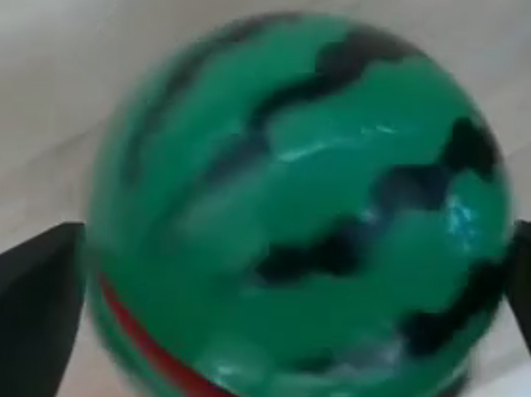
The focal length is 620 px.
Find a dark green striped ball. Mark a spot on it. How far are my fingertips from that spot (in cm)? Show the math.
Where the fingertips would meet: pixel (301, 255), depth ≈ 11.0 cm
Dark green striped ball: pixel (297, 226), depth ≈ 8.0 cm
Forward = object depth - fingertip depth = 8.0 - 11.0 = -3.0 cm
Right of the fingertips ≈ -0.3 cm
Down from the fingertips ≈ -0.9 cm
Straight-line distance = sqrt(forward^2 + right^2 + down^2) = sqrt((-3.0)^2 + (-0.3)^2 + (-0.9)^2) = 3.1 cm
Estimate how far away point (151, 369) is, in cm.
8.8
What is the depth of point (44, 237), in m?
0.100
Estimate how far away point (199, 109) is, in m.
0.085
